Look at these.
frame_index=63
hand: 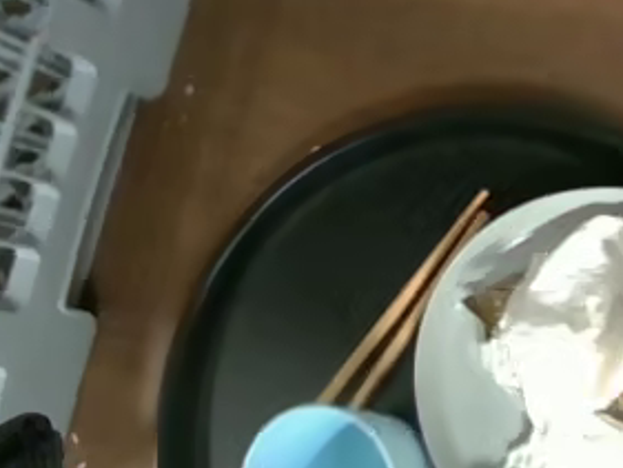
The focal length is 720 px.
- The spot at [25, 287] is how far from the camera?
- The camera is 45.5 cm from the spot at [25, 287].
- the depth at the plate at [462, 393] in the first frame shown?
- Estimated at 37.9 cm.
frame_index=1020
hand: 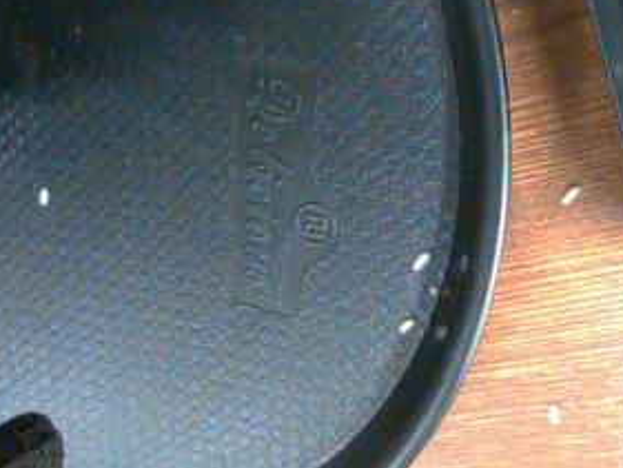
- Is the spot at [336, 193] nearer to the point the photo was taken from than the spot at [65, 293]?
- yes
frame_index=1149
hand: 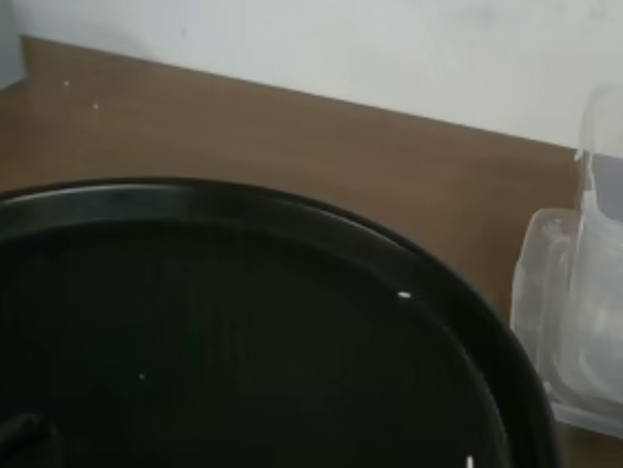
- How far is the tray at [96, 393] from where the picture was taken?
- It's about 33.3 cm away.
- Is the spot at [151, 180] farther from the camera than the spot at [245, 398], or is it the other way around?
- That's the spot at [151, 180].
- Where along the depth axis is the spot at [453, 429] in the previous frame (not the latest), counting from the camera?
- The depth is 24.7 cm.
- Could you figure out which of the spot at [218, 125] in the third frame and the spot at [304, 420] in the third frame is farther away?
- The spot at [218, 125] in the third frame.
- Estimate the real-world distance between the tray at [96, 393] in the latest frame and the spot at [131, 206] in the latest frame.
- Looks like 14.8 cm.
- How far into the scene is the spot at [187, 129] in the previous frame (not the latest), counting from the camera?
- 24.0 cm, roughly.
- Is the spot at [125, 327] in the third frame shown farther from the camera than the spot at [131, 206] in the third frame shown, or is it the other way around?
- Farther: the spot at [131, 206] in the third frame shown
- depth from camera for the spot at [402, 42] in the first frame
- Depth: 43.5 cm.
